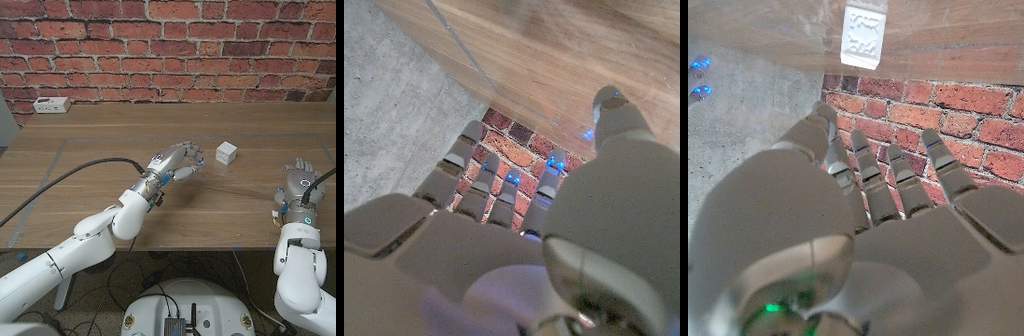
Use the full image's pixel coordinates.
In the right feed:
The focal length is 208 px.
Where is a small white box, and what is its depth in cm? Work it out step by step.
Position in the image: (863, 35)
Edges: (842, 35), (882, 41)
Apparent size = √((882 - 842)² + (41 - 35)²) = 40 px
Actual size ≈ 5.3 cm
Distance from the camera = focal length × actual size / apparent size = 208 × 5.3 / 40 = 27.6 cm
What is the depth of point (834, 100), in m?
0.87
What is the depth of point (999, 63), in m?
0.37
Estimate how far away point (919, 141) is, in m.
0.66
